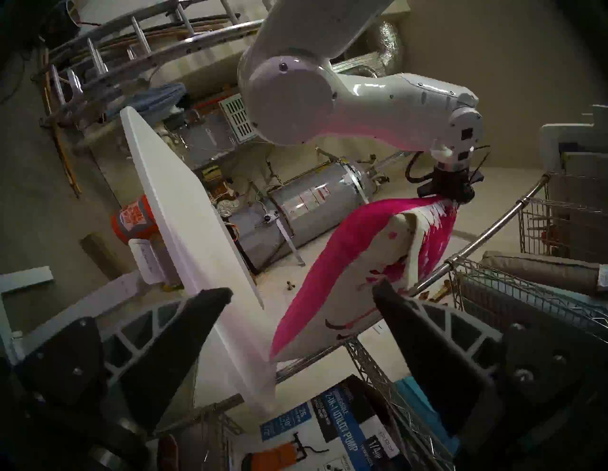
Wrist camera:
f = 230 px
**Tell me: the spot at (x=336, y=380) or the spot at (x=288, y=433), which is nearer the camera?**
The spot at (x=288, y=433).

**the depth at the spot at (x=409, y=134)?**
14.1 inches.

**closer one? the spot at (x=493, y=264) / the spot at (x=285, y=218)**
The spot at (x=493, y=264).

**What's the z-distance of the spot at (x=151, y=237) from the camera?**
59.4 inches.

